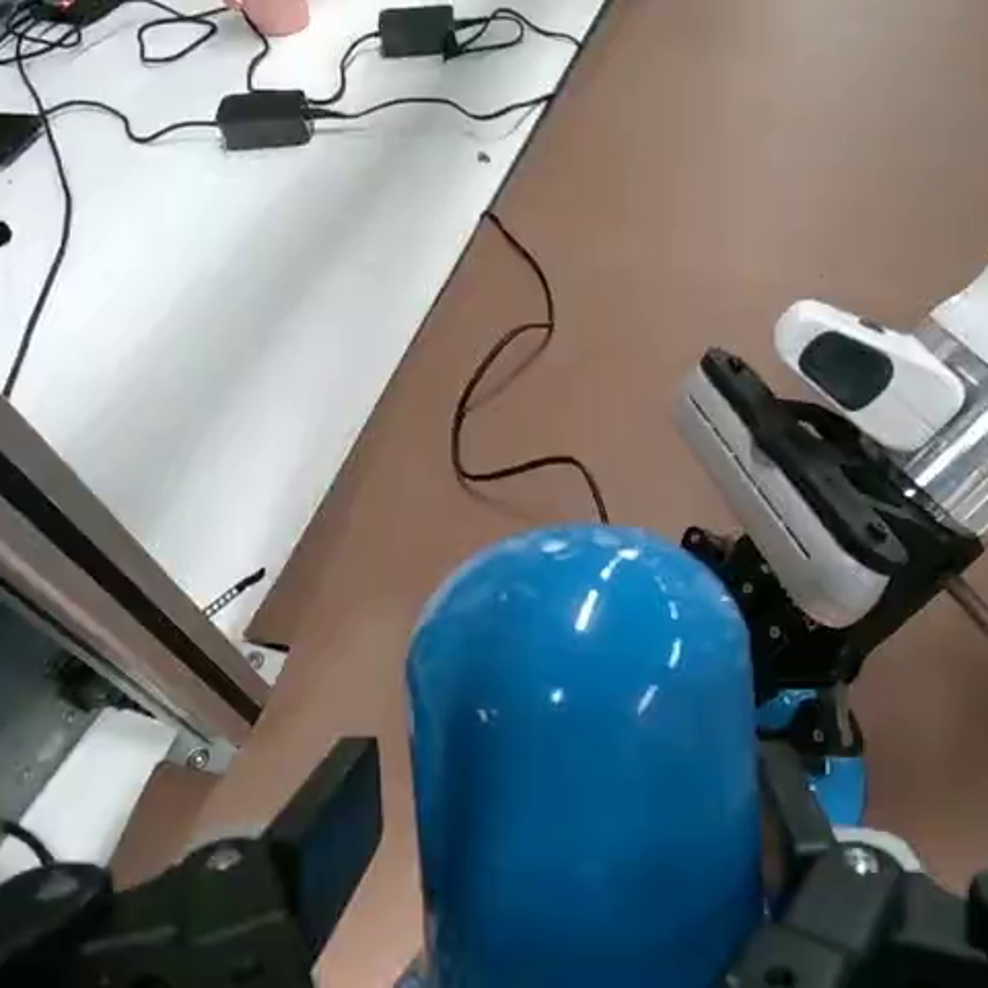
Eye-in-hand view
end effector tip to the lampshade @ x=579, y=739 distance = 5 cm
